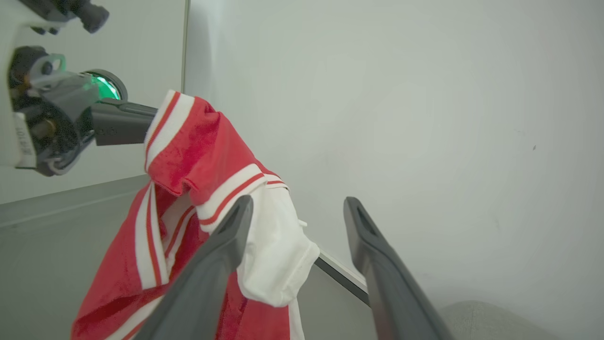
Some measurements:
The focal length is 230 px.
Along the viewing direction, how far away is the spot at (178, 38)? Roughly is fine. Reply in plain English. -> The spot at (178, 38) sits 55 centimetres from the camera.
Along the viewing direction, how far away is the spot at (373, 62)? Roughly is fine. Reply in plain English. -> The spot at (373, 62) sits 57 centimetres from the camera.
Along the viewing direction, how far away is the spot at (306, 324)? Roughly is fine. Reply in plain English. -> The spot at (306, 324) sits 63 centimetres from the camera.
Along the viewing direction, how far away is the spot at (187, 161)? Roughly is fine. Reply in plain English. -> The spot at (187, 161) sits 14 centimetres from the camera.
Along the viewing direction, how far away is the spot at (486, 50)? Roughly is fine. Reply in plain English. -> The spot at (486, 50) sits 43 centimetres from the camera.
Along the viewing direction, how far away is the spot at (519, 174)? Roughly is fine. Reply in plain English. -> The spot at (519, 174) sits 43 centimetres from the camera.
